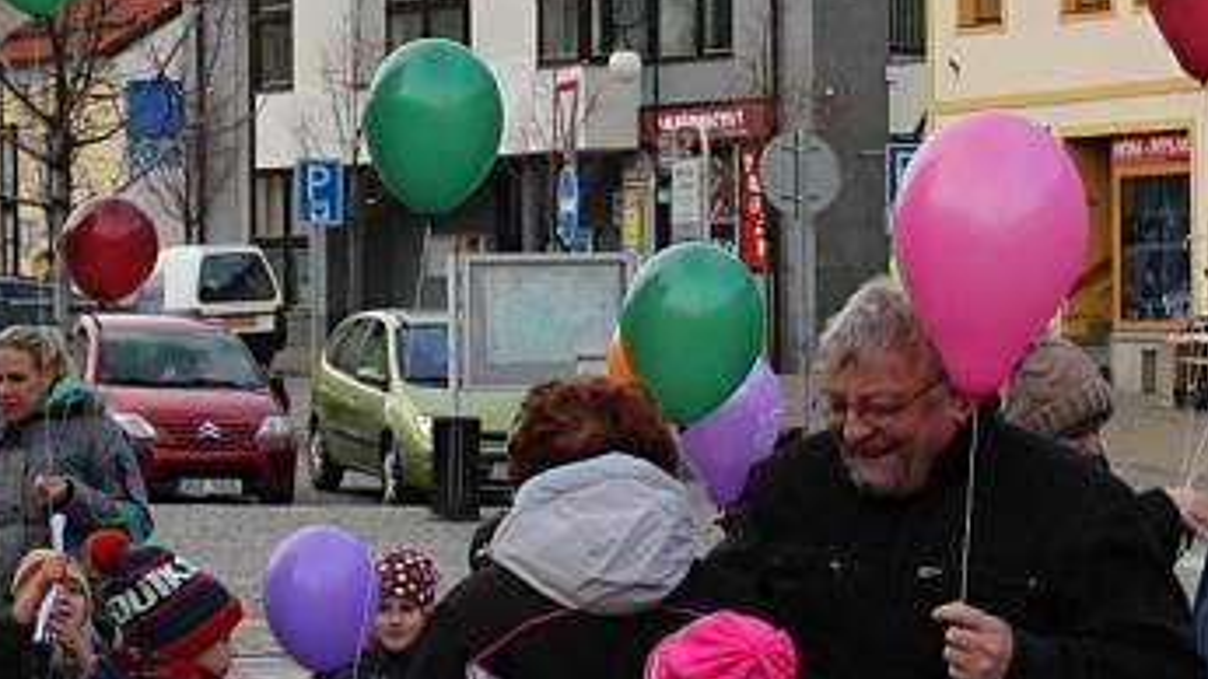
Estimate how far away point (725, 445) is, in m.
9.40
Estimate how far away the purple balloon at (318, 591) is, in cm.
819.5
